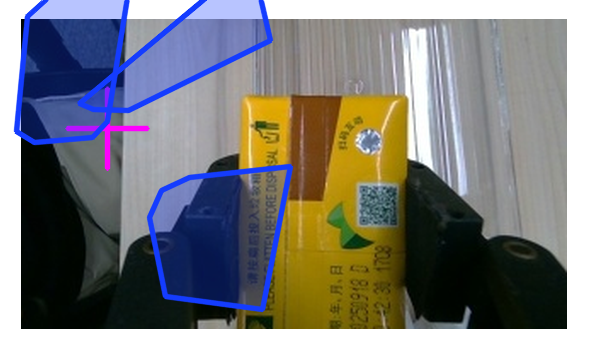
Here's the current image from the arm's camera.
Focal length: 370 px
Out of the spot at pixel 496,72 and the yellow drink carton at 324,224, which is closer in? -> the yellow drink carton at 324,224
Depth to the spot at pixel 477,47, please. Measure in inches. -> around 12.4 inches
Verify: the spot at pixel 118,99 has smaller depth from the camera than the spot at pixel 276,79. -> no
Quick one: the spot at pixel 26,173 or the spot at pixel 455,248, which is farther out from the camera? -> the spot at pixel 26,173
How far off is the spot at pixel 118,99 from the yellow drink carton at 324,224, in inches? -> around 15.1 inches
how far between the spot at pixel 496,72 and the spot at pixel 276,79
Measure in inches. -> around 7.3 inches
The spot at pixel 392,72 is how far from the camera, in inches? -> around 12.2 inches
